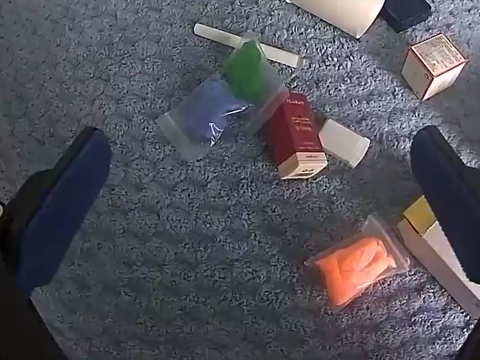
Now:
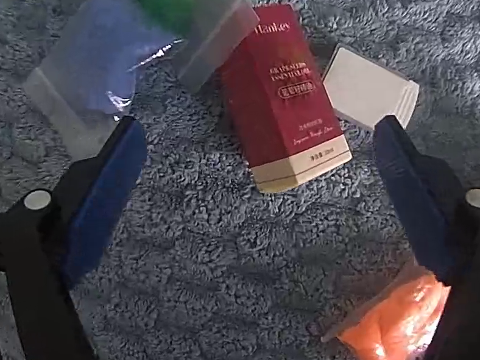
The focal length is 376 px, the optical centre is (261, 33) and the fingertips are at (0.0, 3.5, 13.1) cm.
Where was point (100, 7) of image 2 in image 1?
[212, 87]
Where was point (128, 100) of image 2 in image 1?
[220, 132]
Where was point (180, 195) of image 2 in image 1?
[238, 183]
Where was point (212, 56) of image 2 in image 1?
[264, 116]
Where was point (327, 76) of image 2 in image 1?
[321, 132]
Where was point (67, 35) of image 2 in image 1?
[188, 99]
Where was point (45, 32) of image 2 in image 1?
[173, 96]
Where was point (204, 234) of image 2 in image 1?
[247, 204]
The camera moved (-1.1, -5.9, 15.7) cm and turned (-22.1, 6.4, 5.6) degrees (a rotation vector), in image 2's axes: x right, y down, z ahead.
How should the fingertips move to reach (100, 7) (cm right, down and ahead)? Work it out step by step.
Match in image 1: (212, 87)
Lens distortion: too large to triangulate
Depth by eye ≈ 14.6 cm
Right of the camera ≈ -6.7 cm
Down from the camera ≈ -1.1 cm
From the fingertips = (right, down, depth) − fingertips = (-6.7, -1.1, 14.6) − (0.0, 3.5, 13.1) = (-6.7, -4.6, 1.5) cm
Between the fingers? no
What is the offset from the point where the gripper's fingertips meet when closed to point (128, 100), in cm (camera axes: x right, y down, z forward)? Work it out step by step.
Match in image 1: (220, 132)
Lens distortion: small
With the camera's turn undone = (220, 132) rotated by (22.1, -6.4, -5.6) degrees = (181, -9)
Disparity in y = -9 − 100 = -109 px
Pixels from centre = -9 − 33 = -42 px
Depth = (focal length × move down − pixels from centre × move ahead) ÷ disparity = (376 × (-5.9) − (-42) × 15.7) ÷ (-109) = (-2218.4 − (-659.4)) ÷ (-109) = -1559 ÷ (-109) = 14.3 cm
Right of the camera ≈ -5.4 cm
Down from the camera ≈ 2.7 cm
From the fingertips = (right, down, depth) − fingertips = (-5.4, 2.7, 14.3) − (0.0, 3.5, 13.1) = (-5.4, -0.8, 1.2) cm
Between the fingers? no
